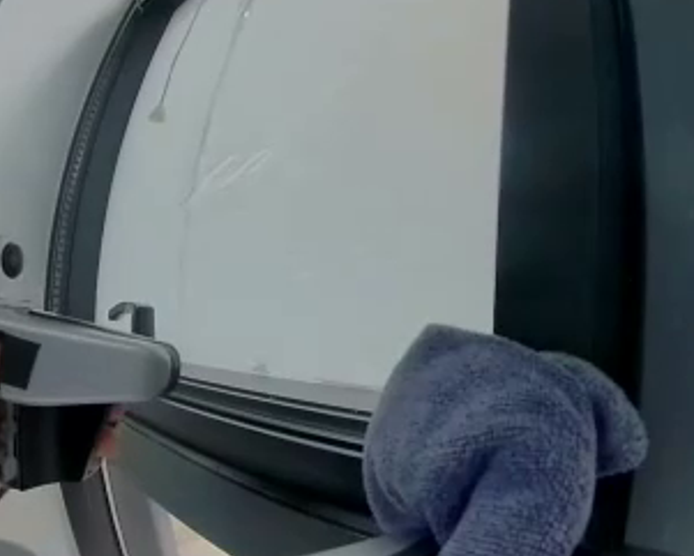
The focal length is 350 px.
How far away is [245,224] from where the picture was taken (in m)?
0.361

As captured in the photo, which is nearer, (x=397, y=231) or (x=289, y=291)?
(x=397, y=231)

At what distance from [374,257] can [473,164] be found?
0.090 metres

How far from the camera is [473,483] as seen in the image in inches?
2.66

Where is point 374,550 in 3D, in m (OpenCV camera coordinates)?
(0.001, 0.064, 0.070)

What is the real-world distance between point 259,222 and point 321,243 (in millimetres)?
88

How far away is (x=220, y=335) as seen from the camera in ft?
1.201

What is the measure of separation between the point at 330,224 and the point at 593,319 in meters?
0.223

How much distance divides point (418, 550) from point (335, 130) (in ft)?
0.986

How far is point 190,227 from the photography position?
44.0 cm

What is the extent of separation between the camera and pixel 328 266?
0.914 ft

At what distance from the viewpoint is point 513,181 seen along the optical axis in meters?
0.110

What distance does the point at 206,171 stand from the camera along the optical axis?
43.8 centimetres

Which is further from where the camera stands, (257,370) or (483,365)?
(257,370)

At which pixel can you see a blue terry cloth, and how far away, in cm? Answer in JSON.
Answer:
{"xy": [499, 478], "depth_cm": 6.2}

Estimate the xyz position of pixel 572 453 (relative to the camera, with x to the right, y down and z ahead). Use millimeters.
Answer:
(47, 38, 58)

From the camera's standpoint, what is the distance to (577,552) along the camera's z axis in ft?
0.163

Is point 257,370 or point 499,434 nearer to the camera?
point 499,434
